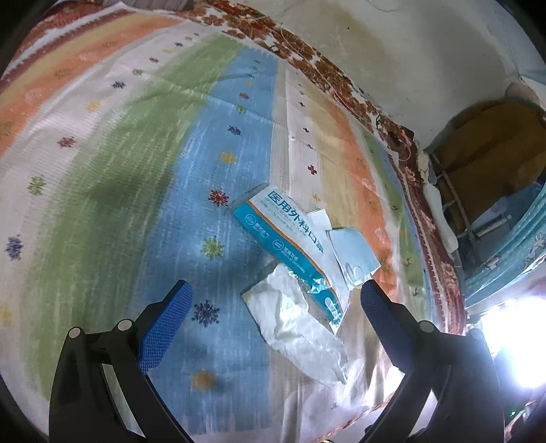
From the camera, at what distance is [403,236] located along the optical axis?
1.609 feet

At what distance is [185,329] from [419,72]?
133.8cm

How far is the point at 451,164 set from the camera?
91.0cm

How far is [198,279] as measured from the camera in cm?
16.2

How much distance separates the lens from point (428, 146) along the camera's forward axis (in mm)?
1082

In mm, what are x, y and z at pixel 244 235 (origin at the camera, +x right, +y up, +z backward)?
(-32, -10, -209)

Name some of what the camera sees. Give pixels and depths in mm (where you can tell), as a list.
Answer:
- wall [409,61]
- crumpled white tissue [297,327]: 176 mm
- striped bedspread [113,163]: 149 mm
- pale blue face mask [355,256]: 282 mm
- blue-and-white mask wrapper [290,238]: 219 mm

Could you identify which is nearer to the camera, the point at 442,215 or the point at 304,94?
the point at 304,94

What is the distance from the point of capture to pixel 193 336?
138 millimetres

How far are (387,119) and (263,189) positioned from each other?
1.069 m

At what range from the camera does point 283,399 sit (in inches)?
5.79

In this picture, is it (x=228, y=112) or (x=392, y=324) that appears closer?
(x=392, y=324)

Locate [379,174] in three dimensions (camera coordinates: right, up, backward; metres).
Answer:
(0.321, 0.158, -0.585)

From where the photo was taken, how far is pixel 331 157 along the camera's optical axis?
410 mm

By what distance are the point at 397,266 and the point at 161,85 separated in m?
0.563

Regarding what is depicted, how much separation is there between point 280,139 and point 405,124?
1135 millimetres

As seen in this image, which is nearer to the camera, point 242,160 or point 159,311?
point 159,311

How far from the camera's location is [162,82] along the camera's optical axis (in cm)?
22.6
